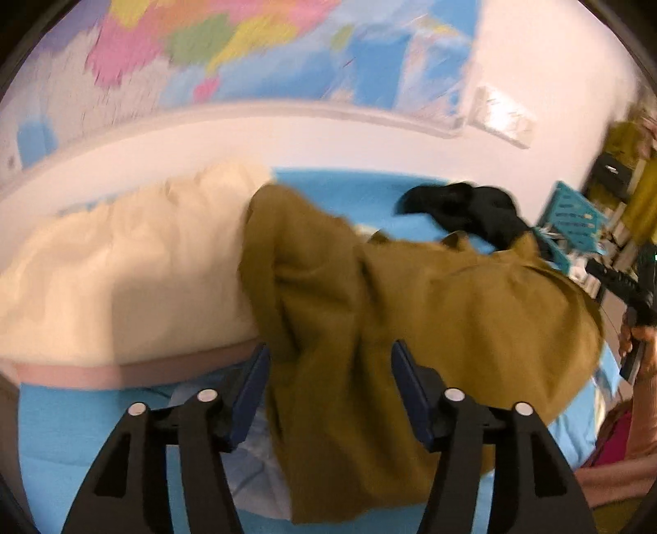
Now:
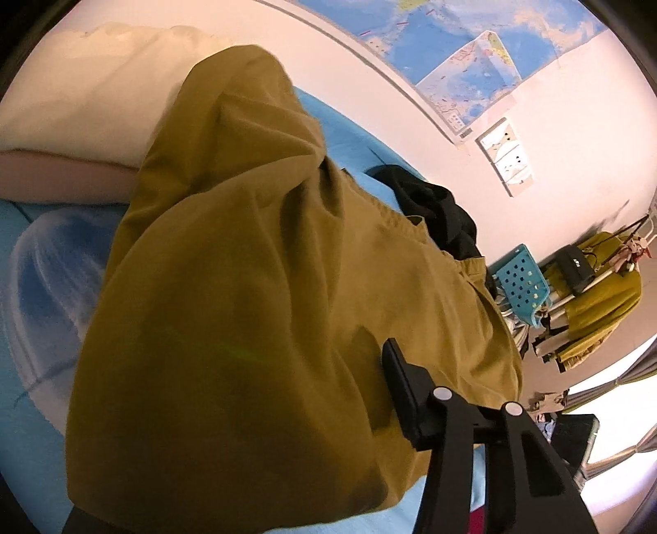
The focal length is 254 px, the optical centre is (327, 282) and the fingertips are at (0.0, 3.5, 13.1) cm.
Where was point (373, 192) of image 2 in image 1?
[411, 236]
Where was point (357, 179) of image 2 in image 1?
[393, 233]
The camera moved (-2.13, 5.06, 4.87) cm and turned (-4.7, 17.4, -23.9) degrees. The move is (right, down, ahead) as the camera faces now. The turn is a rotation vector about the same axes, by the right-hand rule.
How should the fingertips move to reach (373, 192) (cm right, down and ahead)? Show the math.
Same point in image 1: (411, 236)
Lens distortion: too large to triangulate
Depth by eye ≈ 32.4 cm
Right of the camera ≈ 6.2 cm
Down from the camera ≈ -12.1 cm
From the fingertips = (right, down, depth) - fingertips = (6.2, -12.1, 32.4) - (0.0, 3.5, 13.1) = (6.2, -15.6, 19.3) cm
Would closing now pinch that exact spot? no
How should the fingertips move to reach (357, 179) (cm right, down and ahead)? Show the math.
Same point in image 1: (393, 233)
Lens distortion: too large to triangulate
Depth by eye ≈ 32.4 cm
Right of the camera ≈ 4.1 cm
Down from the camera ≈ -14.1 cm
From the fingertips = (right, down, depth) - fingertips = (4.1, -14.1, 32.4) - (0.0, 3.5, 13.1) = (4.1, -17.6, 19.3) cm
Would closing now pinch that exact spot? no
